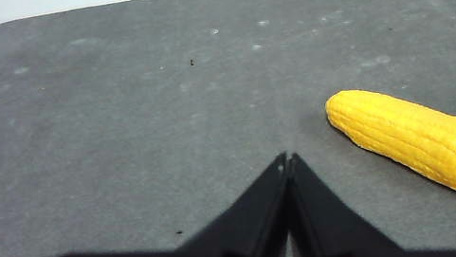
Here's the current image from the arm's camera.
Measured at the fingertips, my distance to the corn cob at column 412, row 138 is 6.9 in.
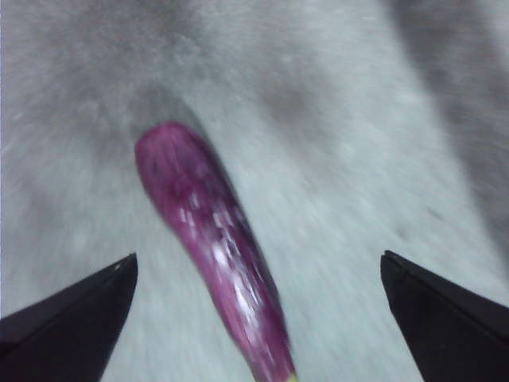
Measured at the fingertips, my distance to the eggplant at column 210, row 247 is 2.0 in.
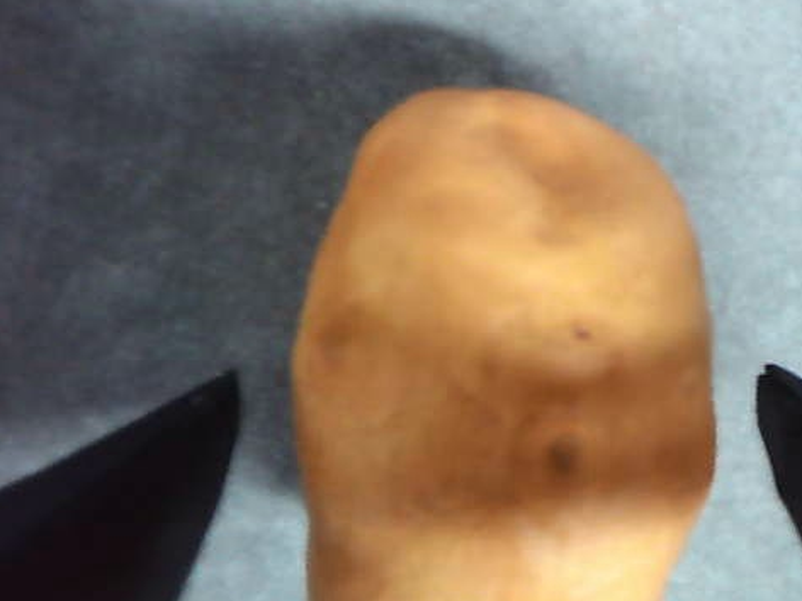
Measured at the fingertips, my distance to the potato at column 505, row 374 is 1.6 in.
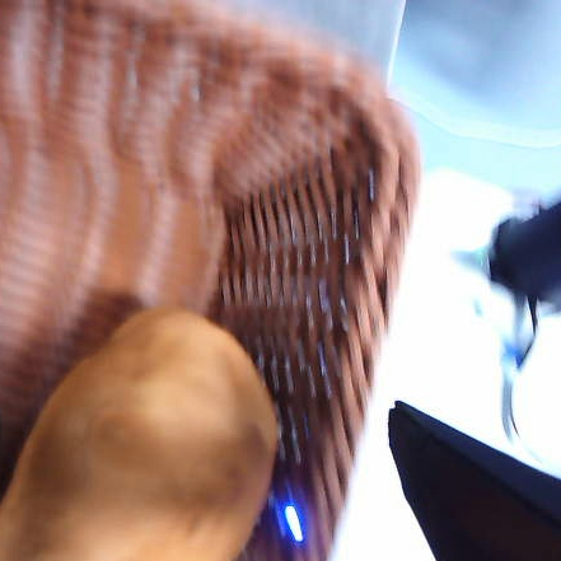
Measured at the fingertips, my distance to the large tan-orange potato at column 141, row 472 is 0.8 in.
